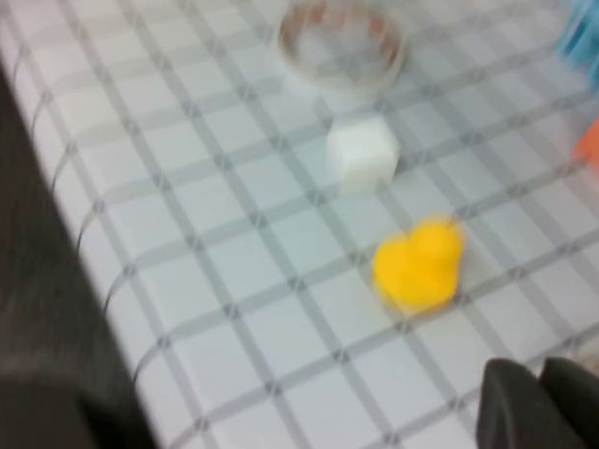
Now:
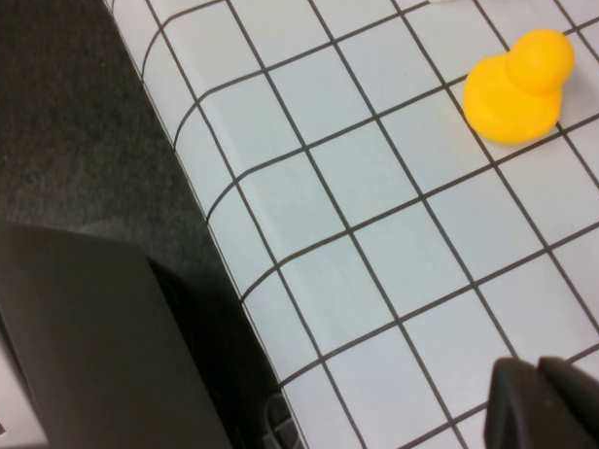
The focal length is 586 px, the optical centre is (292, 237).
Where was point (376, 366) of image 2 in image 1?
out of view
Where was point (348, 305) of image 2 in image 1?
out of view
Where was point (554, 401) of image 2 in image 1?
on the gripper
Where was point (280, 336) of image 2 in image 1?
out of view
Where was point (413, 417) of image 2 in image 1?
out of view
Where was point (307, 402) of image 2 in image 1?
out of view
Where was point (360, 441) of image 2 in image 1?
out of view
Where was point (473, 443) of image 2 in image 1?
out of view
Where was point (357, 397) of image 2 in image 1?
out of view
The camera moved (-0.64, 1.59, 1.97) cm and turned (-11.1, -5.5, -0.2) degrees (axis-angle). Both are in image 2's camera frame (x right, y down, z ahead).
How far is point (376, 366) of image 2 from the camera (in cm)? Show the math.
Match in image 1: out of view, so can't triangulate
Depth ≈ 29.8 cm
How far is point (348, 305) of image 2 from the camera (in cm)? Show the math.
Match in image 1: out of view, so can't triangulate
Depth ≈ 30.6 cm
